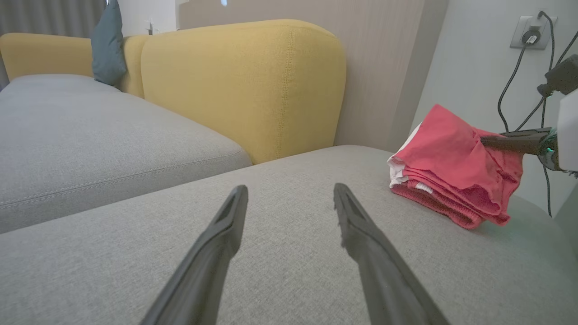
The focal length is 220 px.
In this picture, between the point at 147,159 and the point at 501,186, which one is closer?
the point at 501,186

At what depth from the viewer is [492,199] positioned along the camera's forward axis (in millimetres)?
265

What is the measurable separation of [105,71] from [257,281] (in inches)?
70.52

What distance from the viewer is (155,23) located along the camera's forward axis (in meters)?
1.67

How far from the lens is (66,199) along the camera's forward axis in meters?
0.33

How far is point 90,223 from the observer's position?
215 mm

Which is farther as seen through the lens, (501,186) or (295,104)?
(295,104)

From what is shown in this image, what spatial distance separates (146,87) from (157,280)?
134.6cm

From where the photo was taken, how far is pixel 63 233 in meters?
0.20

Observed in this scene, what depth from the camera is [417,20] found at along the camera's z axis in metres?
0.58

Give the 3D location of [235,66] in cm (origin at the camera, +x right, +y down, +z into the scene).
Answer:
(-15.6, -30.8, 63.5)

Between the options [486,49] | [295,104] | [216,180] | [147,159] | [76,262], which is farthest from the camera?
[486,49]

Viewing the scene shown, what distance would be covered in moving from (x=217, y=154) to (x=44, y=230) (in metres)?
0.36

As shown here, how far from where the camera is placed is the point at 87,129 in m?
0.49

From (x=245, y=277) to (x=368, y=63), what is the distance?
2.386 feet

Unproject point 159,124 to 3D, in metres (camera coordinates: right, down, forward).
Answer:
(-0.367, -0.136, 0.614)

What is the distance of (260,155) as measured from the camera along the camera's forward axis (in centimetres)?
64.6

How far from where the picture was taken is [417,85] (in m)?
0.74

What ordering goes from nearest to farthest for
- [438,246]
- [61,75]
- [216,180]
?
[438,246] < [216,180] < [61,75]

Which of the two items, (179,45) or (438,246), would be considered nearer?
(438,246)

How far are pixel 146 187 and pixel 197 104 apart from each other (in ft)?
1.62

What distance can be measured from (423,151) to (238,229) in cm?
32.4

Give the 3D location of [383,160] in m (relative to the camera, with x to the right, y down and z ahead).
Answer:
(0.220, -0.028, 0.512)
